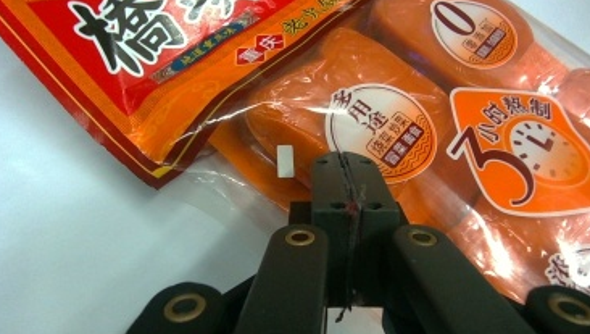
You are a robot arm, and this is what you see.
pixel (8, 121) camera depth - 12 cm
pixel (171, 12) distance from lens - 13 cm
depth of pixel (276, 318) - 5 cm
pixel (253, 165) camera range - 10 cm
